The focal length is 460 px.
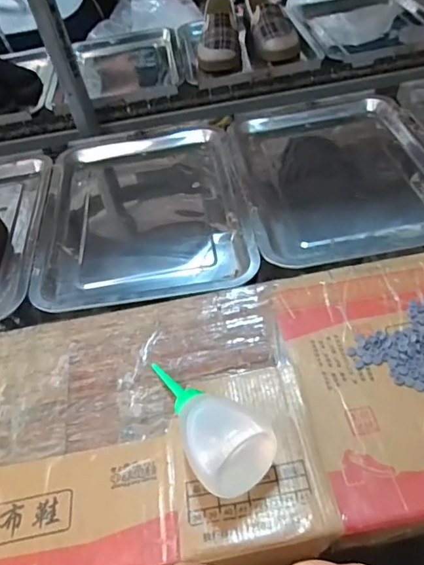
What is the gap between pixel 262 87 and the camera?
2.985ft

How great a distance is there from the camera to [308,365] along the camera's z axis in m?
0.430

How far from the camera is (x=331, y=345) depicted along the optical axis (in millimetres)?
440

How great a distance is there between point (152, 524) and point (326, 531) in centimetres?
13.2

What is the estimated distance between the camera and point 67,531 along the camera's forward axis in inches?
13.96

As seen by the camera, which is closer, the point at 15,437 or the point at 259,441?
the point at 259,441

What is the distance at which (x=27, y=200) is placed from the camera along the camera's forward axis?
0.732 metres

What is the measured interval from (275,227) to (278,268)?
78mm

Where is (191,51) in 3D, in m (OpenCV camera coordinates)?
(-0.047, -0.528, 1.087)

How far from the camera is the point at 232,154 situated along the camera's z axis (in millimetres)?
707

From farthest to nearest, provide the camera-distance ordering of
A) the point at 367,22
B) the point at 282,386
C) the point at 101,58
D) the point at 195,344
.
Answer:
the point at 367,22
the point at 101,58
the point at 195,344
the point at 282,386

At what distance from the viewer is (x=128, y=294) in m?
0.526

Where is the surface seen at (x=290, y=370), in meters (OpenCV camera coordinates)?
(0.074, 0.083, 0.429)

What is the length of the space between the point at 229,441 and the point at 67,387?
200 millimetres

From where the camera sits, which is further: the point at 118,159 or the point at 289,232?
the point at 118,159

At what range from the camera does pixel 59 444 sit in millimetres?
414

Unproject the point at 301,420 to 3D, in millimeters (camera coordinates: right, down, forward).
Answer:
(78, 120, 393)

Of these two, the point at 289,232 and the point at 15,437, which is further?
the point at 289,232

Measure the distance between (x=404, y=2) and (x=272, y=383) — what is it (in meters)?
1.255

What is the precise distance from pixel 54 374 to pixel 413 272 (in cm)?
39.0

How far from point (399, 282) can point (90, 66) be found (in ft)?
3.297

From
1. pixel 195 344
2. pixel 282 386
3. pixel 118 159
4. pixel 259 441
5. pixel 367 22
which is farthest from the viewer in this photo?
pixel 367 22

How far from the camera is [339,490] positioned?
1.134 ft
